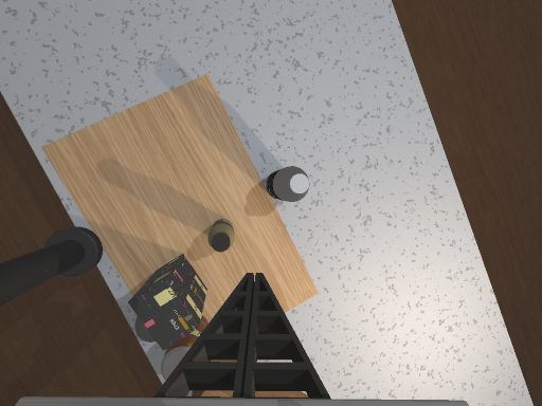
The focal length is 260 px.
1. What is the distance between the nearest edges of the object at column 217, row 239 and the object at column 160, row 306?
3 inches
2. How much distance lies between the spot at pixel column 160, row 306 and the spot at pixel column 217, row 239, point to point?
5 inches
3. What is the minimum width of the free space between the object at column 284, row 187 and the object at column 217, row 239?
4 inches
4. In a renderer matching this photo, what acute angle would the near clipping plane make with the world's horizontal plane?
10 degrees
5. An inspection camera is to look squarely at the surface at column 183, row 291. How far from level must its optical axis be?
0 degrees
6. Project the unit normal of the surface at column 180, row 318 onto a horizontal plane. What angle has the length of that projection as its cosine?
90 degrees
